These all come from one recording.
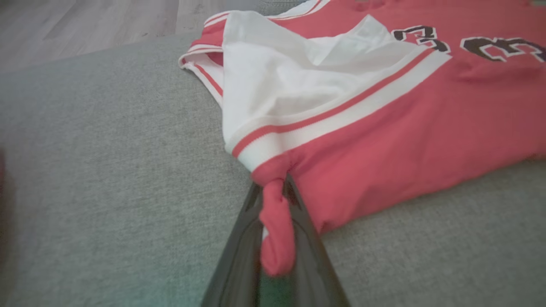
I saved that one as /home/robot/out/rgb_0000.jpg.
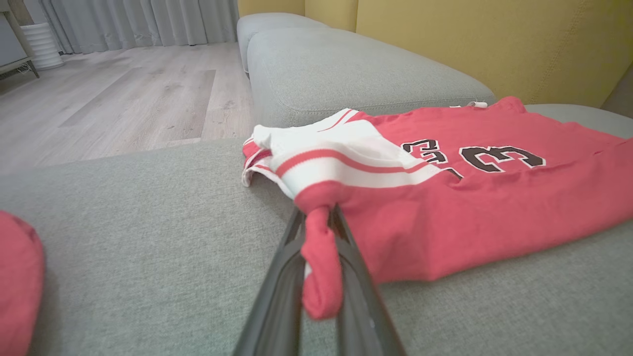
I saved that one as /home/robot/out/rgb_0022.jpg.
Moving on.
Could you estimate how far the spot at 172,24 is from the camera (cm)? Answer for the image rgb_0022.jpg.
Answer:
267.7 centimeters
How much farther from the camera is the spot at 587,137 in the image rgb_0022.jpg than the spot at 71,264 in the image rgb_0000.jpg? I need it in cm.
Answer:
18.0 centimeters
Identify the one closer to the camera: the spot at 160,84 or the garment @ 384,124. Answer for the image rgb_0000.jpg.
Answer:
The garment @ 384,124
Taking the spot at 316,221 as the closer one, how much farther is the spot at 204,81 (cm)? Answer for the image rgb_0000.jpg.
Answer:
6.1 centimeters
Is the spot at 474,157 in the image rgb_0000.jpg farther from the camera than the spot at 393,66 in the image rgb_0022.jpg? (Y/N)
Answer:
N
